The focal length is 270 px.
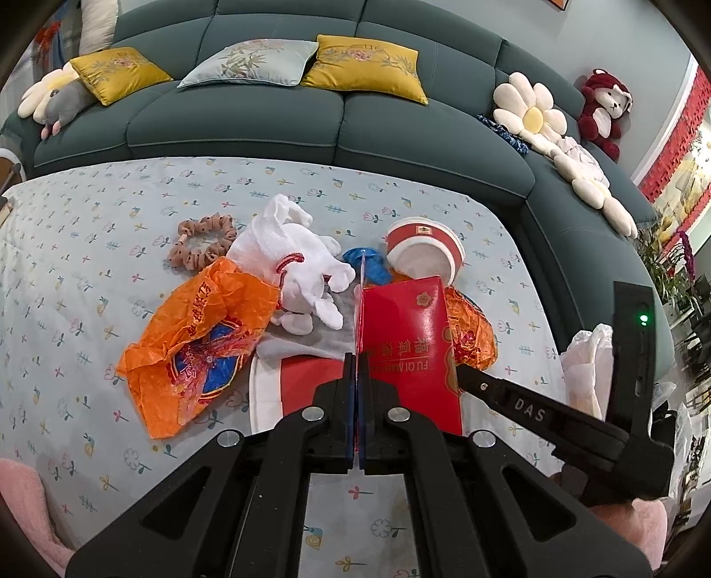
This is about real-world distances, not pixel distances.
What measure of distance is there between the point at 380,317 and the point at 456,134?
82.0 centimetres

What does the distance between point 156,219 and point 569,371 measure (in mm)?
540

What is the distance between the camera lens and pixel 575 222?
636 millimetres

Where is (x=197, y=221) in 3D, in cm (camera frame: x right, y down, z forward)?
(-17.2, -7.3, 25.5)

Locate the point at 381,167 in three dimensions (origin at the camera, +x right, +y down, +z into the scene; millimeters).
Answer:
(70, -350, 739)

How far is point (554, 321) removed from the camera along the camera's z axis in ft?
2.24

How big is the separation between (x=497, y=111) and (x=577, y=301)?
3.150 feet

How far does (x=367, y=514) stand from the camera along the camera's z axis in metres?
0.15

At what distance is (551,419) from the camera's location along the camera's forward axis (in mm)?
94

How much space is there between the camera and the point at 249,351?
0.567ft

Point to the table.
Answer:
(89, 248)

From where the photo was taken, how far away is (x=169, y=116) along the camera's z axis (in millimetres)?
549

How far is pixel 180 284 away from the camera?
22.0cm

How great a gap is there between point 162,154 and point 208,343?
2.582 feet

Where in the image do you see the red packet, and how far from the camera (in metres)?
[407,351], 0.134 metres

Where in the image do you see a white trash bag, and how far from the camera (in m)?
[586,369], 0.233 m

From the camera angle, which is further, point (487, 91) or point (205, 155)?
point (487, 91)

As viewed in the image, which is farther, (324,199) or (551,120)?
(551,120)

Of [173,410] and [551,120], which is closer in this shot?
[173,410]

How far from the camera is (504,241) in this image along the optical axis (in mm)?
369
